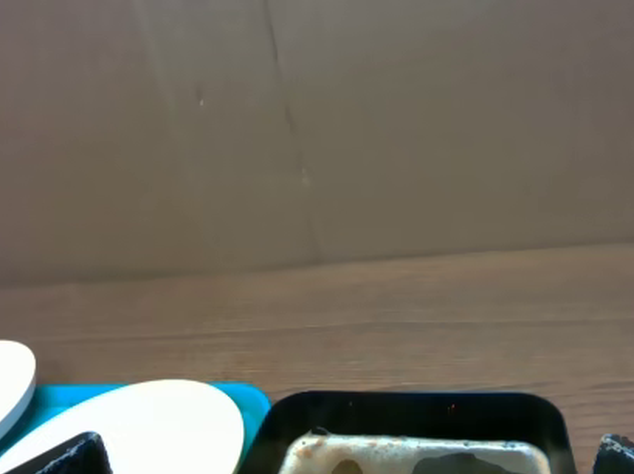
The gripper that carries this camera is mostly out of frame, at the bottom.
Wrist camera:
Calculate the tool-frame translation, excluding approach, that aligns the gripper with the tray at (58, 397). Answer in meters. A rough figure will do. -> 0.26 m to the left, 0.21 m down.
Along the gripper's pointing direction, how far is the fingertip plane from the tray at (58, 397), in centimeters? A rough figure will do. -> 29 cm.
